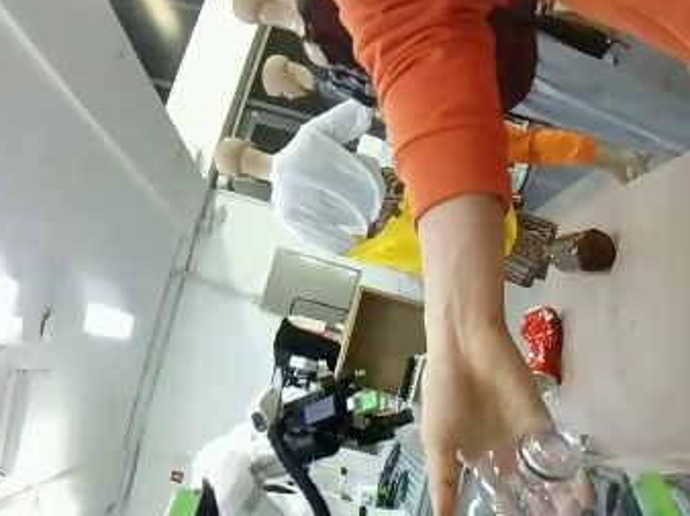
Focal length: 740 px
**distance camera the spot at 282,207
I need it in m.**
2.518 metres, roughly.

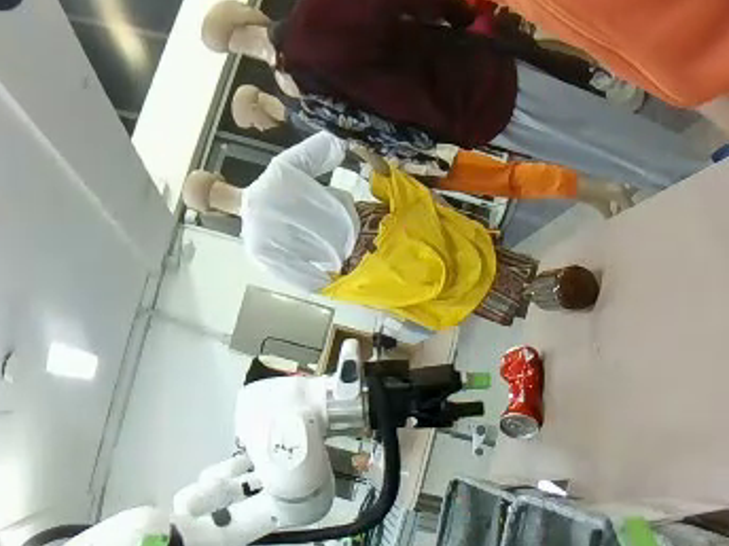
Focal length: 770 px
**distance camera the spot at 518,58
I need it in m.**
2.146 metres, roughly.

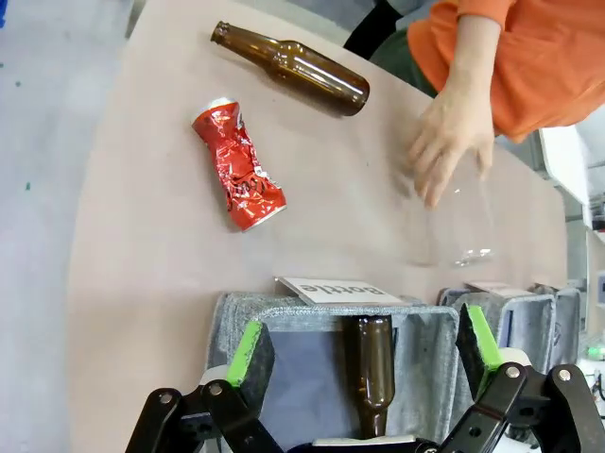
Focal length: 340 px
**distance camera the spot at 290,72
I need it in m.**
0.362 metres, roughly.

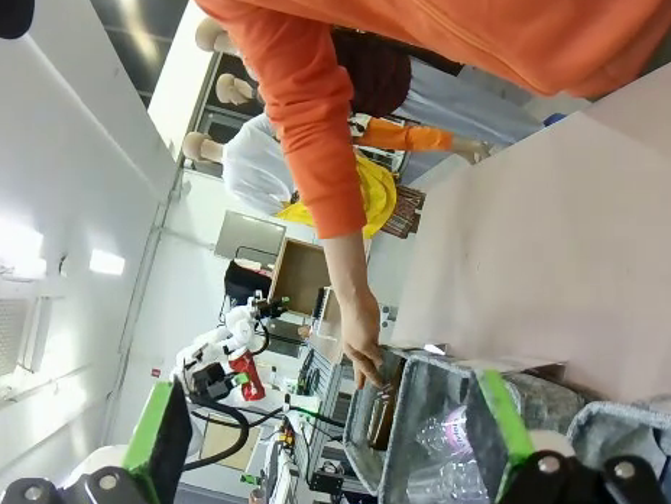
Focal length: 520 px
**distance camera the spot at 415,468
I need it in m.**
0.663 metres, roughly.

